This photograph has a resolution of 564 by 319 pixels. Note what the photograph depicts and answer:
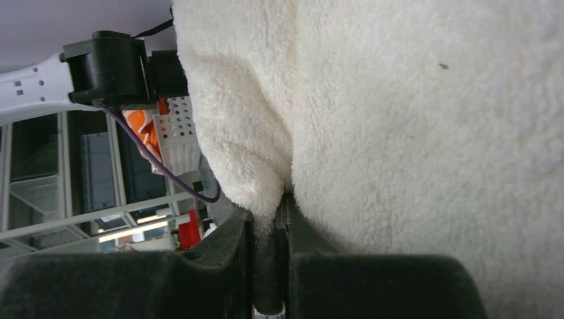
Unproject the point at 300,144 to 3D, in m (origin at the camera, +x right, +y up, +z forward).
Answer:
(0.006, 0.006, 0.107)

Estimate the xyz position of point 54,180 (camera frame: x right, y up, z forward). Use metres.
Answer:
(-1.555, -0.128, 1.932)

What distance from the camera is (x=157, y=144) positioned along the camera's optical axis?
2.116 ft

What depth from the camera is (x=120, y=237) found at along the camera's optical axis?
2.154 metres

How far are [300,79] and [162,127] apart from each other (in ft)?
1.640

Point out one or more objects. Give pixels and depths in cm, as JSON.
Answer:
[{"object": "towel", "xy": [412, 119], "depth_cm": 7.5}]

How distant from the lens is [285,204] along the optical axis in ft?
0.392

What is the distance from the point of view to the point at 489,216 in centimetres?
6.3

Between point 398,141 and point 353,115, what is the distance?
0.055 feet

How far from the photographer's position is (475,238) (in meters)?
0.065

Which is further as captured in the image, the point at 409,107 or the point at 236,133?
the point at 236,133

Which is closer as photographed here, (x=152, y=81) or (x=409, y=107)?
(x=409, y=107)

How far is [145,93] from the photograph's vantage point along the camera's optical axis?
0.356 metres

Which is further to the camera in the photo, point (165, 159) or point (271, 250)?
point (165, 159)

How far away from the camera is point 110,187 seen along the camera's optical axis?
2.018 metres

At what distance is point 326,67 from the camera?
95 millimetres

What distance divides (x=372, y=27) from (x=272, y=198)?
7.1 centimetres

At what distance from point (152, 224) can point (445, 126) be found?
7.921 ft
